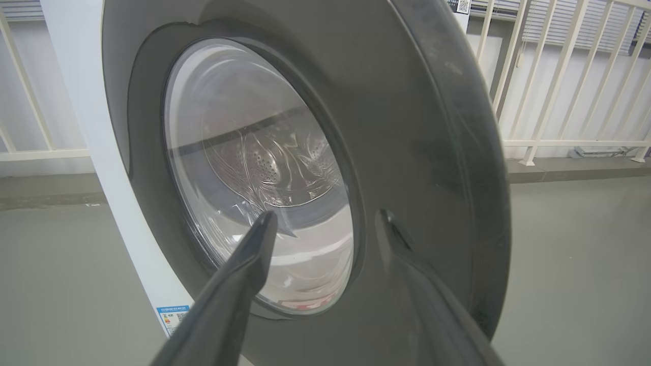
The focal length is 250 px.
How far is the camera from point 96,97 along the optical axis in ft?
1.05

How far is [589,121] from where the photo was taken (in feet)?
4.93

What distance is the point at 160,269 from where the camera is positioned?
452 mm

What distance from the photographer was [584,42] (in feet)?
4.29

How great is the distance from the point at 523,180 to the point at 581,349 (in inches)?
44.39

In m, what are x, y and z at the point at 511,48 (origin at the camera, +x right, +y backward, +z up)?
(1.000, -1.291, 0.695)

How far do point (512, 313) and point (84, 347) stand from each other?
3.477ft

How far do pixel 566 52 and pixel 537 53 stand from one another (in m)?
0.18

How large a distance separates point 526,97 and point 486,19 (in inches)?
19.84

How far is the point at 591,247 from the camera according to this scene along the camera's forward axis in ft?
2.91

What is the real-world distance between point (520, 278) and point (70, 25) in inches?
45.41

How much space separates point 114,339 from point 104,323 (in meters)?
0.07

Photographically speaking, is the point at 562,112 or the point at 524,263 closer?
the point at 524,263

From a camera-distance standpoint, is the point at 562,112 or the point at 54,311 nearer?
the point at 54,311

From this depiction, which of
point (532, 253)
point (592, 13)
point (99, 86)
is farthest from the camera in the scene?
point (592, 13)

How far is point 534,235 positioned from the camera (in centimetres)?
95.7

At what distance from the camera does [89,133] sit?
335 millimetres

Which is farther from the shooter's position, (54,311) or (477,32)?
(477,32)

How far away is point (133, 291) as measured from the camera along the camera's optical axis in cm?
68.4

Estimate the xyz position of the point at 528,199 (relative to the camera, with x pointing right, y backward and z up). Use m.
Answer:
(1.021, -1.219, -0.112)

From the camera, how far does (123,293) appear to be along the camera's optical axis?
67.7cm

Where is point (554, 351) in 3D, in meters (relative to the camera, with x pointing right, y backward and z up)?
(0.533, -0.542, -0.405)

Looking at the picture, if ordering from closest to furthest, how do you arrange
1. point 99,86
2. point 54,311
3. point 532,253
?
1. point 99,86
2. point 54,311
3. point 532,253
